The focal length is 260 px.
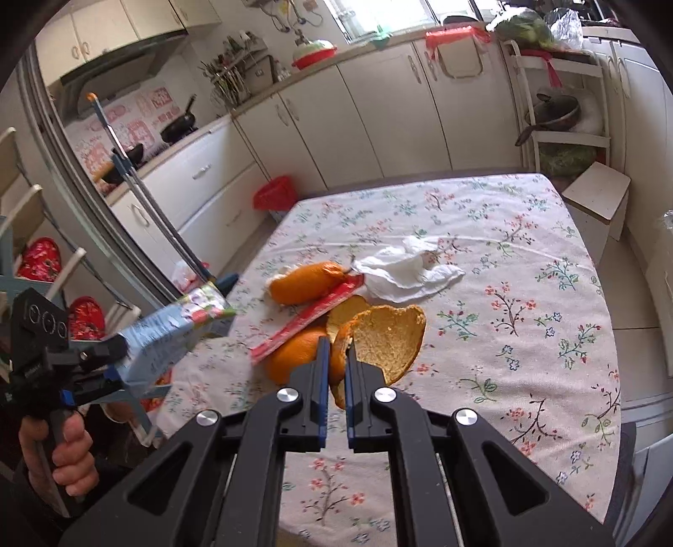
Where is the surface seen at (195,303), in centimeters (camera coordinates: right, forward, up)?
(-11.9, 19.5, -1.8)

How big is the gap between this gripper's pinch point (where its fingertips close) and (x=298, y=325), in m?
0.130

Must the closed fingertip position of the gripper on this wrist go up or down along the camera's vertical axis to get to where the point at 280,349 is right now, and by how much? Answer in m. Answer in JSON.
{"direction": "down", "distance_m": 0.028}

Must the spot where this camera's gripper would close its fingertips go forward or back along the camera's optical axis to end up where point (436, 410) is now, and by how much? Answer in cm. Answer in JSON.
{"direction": "forward", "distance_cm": 3.9}

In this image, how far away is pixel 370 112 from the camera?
1.018 metres

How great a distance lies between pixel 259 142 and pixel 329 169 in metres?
0.473

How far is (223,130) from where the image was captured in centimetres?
121.9

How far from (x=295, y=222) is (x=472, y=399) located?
1.371ft

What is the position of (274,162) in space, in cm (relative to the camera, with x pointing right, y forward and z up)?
(-38.2, 143.9, 73.4)

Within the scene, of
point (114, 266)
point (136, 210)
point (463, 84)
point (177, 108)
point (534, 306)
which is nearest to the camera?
point (534, 306)

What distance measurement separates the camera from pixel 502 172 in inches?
37.60

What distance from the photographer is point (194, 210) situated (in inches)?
44.94

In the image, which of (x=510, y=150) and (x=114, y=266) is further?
(x=510, y=150)

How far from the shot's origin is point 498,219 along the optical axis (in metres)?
0.276

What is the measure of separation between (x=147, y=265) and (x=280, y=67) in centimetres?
157.2

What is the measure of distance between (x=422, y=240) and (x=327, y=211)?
0.693 feet

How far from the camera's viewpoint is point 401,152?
1.126 meters

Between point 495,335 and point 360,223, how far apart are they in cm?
26.6

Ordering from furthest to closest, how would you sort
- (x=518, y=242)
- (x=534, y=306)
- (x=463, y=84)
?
(x=463, y=84) → (x=518, y=242) → (x=534, y=306)

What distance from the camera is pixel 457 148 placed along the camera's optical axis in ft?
3.219

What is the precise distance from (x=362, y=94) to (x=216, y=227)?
99.3cm

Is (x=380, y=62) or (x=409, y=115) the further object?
(x=409, y=115)

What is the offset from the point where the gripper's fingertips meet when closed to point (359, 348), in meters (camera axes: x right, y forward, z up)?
(0.009, -0.014, 0.006)

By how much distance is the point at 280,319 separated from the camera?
1.036 ft

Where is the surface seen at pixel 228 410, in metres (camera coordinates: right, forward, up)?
(-0.118, 0.241, -0.139)

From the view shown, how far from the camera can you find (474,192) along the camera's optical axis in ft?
1.083

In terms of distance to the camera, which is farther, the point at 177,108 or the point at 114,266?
the point at 177,108
